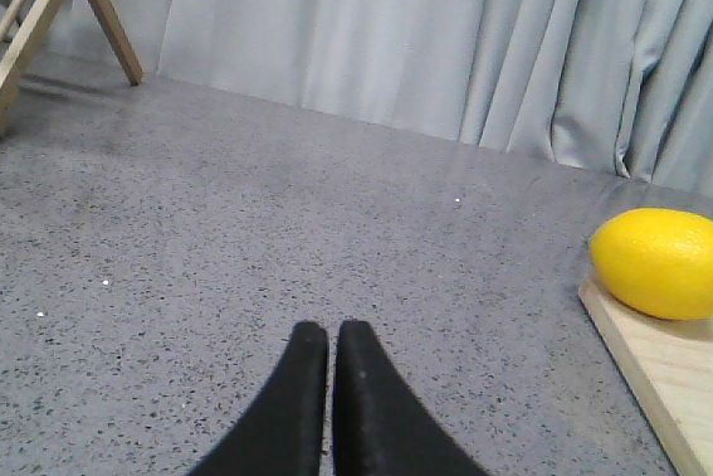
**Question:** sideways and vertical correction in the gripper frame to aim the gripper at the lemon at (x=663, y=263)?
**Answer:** The gripper should go 19.4cm to the right and 9.5cm down.

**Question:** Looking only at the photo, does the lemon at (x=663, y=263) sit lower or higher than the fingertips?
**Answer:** The lemon at (x=663, y=263) is higher in the photo.

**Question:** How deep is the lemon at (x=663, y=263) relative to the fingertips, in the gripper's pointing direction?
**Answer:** Approx. 22.4cm.

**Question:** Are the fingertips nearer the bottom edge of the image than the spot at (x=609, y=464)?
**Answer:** No.

